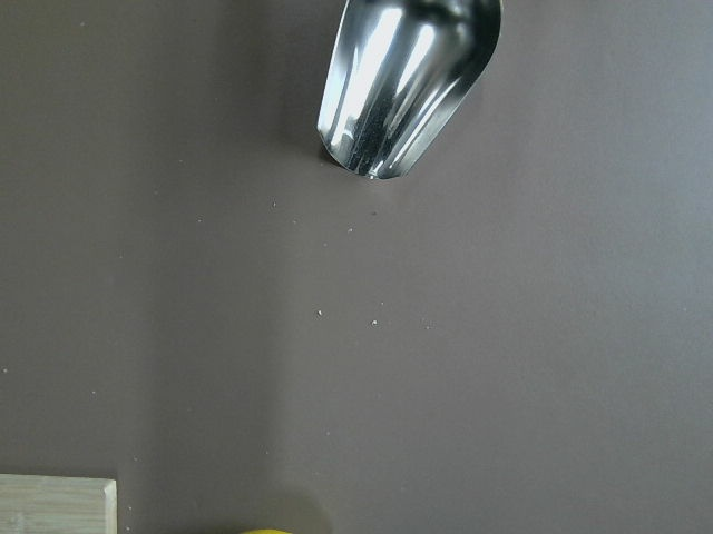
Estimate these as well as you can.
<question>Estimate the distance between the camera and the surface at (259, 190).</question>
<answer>362 mm.</answer>
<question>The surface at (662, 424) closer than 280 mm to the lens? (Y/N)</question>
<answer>N.</answer>
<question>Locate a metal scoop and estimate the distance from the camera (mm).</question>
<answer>(407, 82), 334 mm</answer>
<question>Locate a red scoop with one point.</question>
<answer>Not in this picture.</answer>
